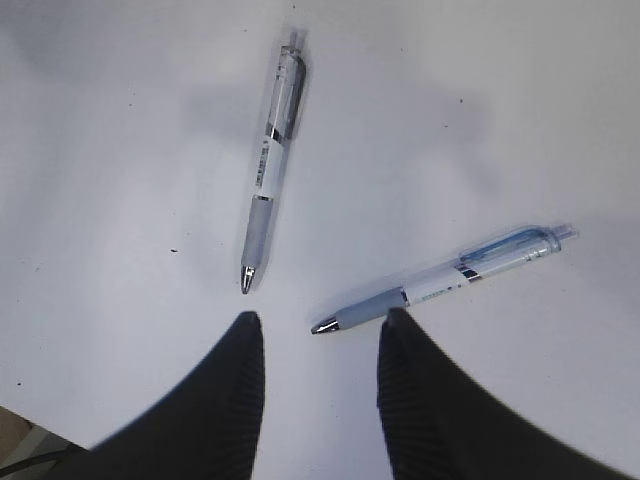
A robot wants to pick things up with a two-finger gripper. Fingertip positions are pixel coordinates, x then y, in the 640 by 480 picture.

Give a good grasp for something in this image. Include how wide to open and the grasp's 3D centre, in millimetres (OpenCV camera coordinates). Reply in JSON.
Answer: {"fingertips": [[433, 229], [478, 321]], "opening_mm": 55, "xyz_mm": [73, 30, 267]}

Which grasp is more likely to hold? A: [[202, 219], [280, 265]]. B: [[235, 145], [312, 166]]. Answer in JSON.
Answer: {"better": "B", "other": "off_balance"}

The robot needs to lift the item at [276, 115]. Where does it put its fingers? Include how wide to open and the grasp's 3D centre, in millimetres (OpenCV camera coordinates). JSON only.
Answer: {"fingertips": [[242, 167], [299, 178]], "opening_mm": 34, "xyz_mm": [-29, -27, 278]}

